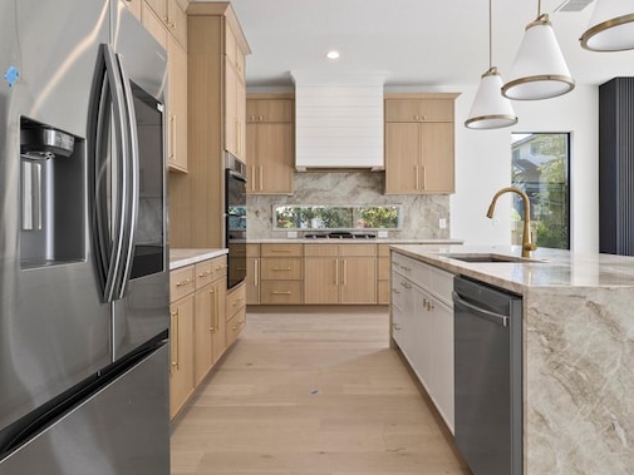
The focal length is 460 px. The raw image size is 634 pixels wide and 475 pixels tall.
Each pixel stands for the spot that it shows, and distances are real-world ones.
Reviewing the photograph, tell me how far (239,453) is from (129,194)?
4.80 feet

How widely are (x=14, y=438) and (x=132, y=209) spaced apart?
53 centimetres

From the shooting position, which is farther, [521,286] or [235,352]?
[235,352]

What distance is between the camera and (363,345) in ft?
12.8

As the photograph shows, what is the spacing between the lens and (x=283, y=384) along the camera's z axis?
9.71 ft

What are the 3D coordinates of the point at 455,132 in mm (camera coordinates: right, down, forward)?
(1735, -1324, 5656)

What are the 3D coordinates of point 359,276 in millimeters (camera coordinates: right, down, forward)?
(503, 454, 5339)

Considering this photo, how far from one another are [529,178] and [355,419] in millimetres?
4848

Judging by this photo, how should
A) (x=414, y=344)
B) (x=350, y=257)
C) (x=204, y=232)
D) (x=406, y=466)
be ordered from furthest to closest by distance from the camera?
(x=350, y=257), (x=204, y=232), (x=414, y=344), (x=406, y=466)

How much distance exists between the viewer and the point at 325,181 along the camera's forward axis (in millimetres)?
5908

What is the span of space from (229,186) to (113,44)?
2.37 m

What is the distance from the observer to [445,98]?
18.1 feet

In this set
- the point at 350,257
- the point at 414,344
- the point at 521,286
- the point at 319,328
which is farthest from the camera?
the point at 350,257

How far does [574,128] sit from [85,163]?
20.5 feet

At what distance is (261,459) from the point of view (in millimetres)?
2036

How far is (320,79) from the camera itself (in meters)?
5.37

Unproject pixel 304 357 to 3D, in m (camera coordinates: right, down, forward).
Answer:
(-0.09, 0.93, 3.53)

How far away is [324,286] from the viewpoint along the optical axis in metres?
5.35

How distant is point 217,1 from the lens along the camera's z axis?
3405 mm

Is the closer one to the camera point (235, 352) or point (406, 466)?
point (406, 466)

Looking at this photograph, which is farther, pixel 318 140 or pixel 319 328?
pixel 318 140

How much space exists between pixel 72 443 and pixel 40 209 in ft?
1.62

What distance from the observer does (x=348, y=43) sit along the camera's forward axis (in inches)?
172
